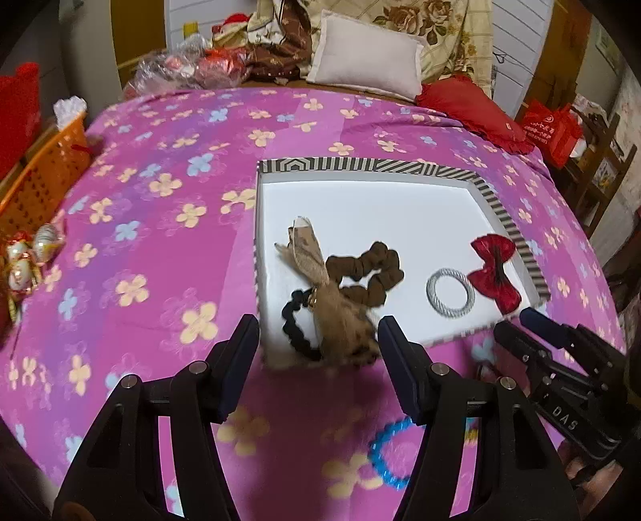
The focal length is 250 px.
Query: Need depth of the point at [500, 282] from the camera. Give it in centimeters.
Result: 23.0cm
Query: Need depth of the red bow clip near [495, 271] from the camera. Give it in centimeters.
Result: 23.8cm
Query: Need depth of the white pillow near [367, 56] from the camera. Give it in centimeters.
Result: 62.2cm
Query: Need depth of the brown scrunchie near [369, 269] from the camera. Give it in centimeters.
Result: 21.7cm
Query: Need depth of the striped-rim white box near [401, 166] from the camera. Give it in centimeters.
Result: 30.1cm
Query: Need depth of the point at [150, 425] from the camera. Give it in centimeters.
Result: 5.4cm
